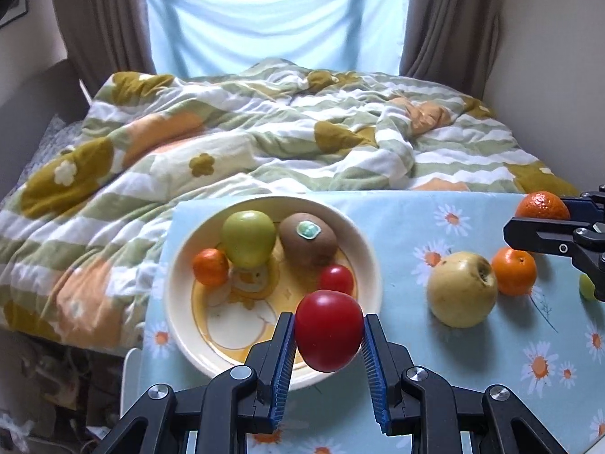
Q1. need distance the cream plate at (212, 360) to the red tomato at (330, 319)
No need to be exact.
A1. 15 cm

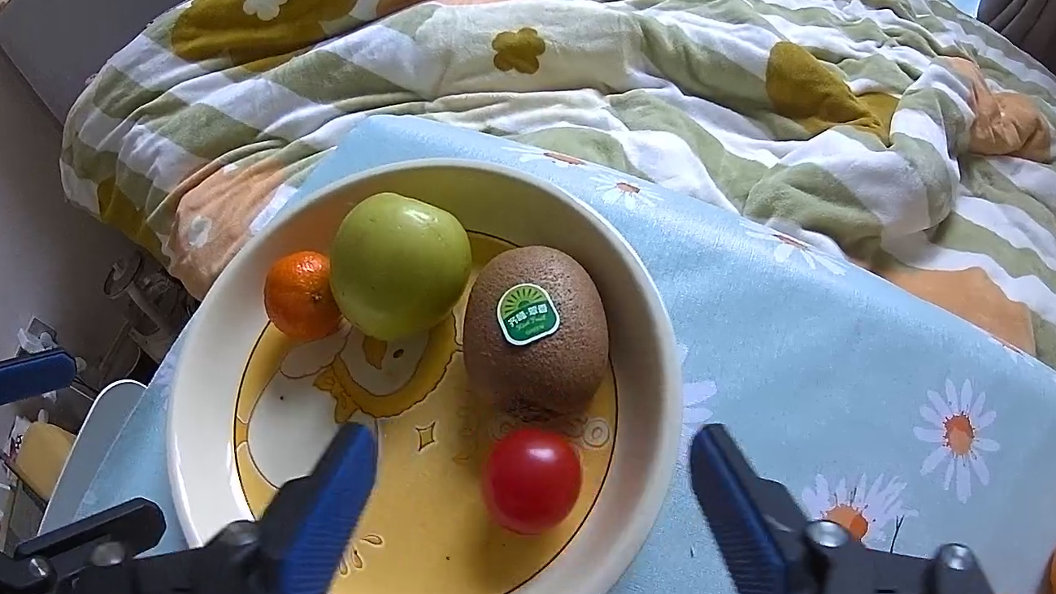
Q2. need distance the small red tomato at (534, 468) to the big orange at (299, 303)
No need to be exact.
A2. 11 cm

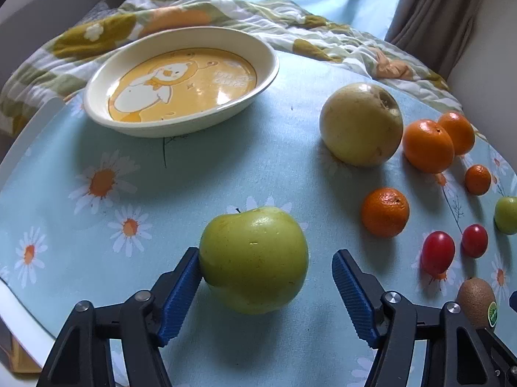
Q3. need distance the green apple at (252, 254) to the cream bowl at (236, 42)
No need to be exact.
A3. 25 cm

